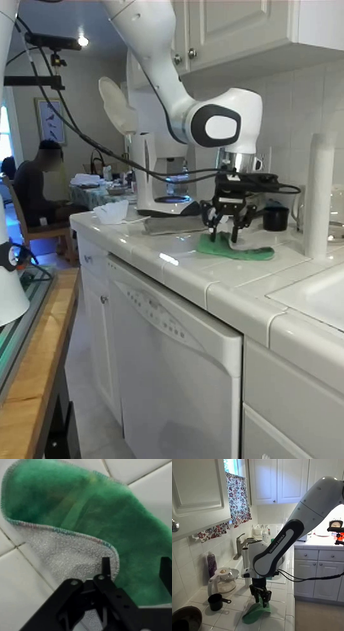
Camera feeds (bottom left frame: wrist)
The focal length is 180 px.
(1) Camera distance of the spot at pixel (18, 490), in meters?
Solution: 0.149 meters
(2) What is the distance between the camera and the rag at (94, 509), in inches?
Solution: 6.3 inches
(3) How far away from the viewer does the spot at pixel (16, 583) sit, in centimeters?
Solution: 20.0 centimeters
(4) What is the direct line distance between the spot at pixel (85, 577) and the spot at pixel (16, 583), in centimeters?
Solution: 7.8 centimeters
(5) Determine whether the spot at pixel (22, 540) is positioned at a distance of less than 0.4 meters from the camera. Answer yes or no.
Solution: Yes
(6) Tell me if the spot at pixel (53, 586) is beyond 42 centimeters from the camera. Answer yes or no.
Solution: No
